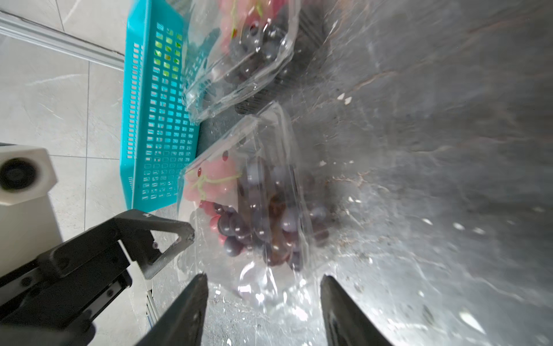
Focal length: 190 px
Looking down the gripper's axis, the fingertips are behind the teal basket located at (158, 132) by 239mm.
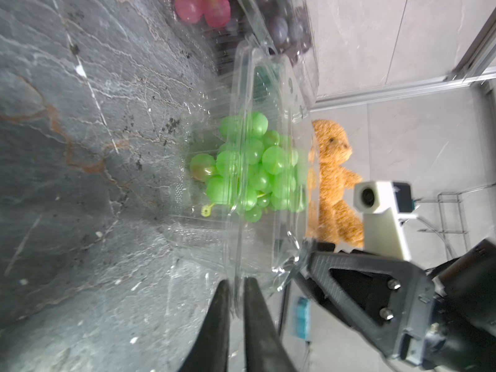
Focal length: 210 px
Looking down the gripper's axis, the fingertips are behind the tan plush teddy bear located at (332, 217) by 312mm.
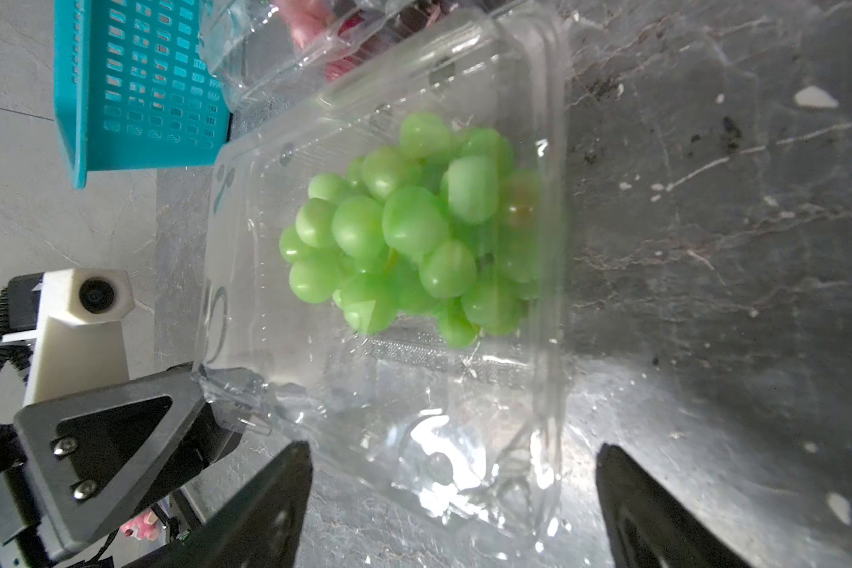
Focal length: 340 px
Looking down the gripper's axis, the fingertips are behind the teal basket located at (138, 103) by 233mm.
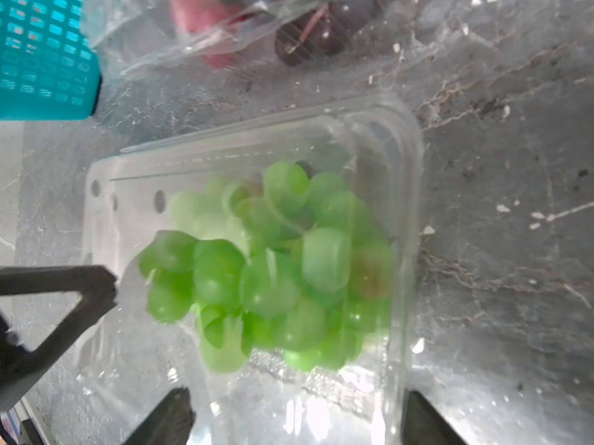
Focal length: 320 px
Looking down the gripper's axis, the fingertips are behind the teal basket located at (17, 69) by 224mm.
